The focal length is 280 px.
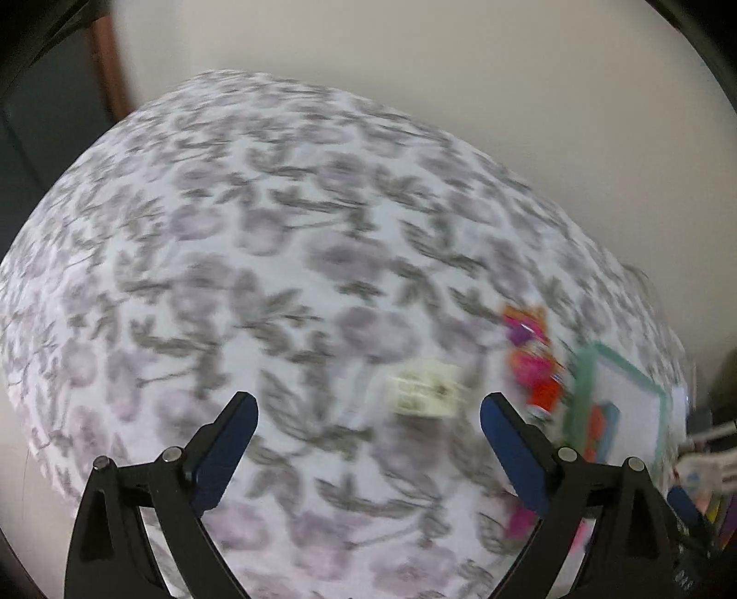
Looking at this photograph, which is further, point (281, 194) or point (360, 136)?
point (360, 136)

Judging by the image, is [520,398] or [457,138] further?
[457,138]

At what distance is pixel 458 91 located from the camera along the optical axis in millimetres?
310

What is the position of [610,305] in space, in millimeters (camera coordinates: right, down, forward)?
(344, -16, 289)

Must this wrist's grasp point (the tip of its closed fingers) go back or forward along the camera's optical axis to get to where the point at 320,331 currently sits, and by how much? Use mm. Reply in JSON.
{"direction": "forward", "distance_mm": 87}

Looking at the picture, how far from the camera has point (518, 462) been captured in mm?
74

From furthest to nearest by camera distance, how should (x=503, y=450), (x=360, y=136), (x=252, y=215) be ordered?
(x=360, y=136) → (x=252, y=215) → (x=503, y=450)

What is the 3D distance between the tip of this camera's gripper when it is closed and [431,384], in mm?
60

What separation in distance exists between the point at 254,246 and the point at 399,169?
191mm

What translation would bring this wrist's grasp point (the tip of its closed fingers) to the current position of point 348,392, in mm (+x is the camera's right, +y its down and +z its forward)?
(-14, 22, 74)

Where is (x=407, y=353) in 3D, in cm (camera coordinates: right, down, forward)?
(3.2, 2.9, 22.3)

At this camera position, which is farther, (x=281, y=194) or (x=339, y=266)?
(x=281, y=194)

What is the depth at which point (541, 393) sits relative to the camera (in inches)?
8.33

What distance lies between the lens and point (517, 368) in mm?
218

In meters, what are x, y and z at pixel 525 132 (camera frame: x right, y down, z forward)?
(0.238, -0.277, 0.309)

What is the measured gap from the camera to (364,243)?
0.833ft

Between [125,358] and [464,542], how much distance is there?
33.0 cm

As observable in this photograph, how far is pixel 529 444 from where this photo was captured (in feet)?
0.235

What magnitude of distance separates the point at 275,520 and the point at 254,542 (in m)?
0.028

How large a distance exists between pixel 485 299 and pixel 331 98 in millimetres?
388

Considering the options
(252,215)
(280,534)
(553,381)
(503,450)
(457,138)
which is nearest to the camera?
(503,450)

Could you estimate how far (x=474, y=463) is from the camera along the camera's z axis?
19.7 centimetres

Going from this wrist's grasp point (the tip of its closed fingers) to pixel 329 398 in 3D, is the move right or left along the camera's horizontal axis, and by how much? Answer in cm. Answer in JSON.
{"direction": "left", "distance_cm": 2.7}

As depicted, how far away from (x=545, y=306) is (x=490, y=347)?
95mm

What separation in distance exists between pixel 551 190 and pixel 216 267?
0.483m

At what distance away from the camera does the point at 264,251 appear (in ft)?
0.772

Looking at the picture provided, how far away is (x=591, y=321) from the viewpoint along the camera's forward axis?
0.889 feet
